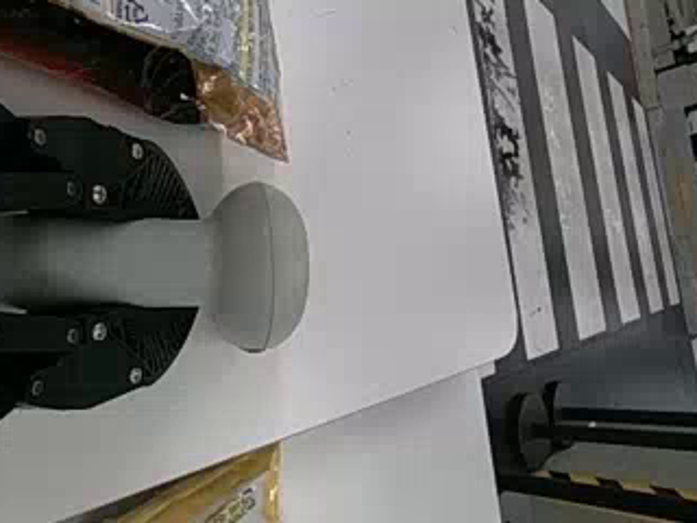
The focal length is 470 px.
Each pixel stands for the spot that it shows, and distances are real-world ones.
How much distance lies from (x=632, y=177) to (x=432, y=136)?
480.7 centimetres

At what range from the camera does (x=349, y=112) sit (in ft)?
1.083

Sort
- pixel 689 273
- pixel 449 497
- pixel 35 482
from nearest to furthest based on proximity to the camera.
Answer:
pixel 35 482, pixel 449 497, pixel 689 273

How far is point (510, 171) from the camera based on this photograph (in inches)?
94.20

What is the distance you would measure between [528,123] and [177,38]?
2817 millimetres

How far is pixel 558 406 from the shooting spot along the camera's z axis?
2328mm

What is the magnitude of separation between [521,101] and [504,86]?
0.673 ft

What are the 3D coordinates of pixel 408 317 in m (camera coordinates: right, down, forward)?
(0.043, 0.040, 0.342)

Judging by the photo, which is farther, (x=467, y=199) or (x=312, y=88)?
(x=467, y=199)

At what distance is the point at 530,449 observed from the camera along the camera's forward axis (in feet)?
6.631

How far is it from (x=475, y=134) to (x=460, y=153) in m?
0.043

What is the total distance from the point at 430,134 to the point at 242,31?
9.18 inches

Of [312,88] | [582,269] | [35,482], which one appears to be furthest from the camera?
[582,269]

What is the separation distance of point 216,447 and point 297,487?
92 millimetres

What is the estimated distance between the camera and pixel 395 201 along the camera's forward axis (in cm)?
35.4

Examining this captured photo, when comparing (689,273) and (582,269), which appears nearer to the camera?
(582,269)

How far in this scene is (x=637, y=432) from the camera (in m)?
1.778

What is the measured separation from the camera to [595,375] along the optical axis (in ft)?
9.397

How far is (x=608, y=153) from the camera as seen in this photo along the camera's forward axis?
3914mm

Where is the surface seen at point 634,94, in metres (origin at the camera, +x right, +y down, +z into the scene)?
(3.130, -1.824, 5.158)

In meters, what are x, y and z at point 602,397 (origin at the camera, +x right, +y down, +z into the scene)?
(1.548, 0.832, 2.891)

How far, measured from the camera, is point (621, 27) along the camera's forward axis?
17.168 ft
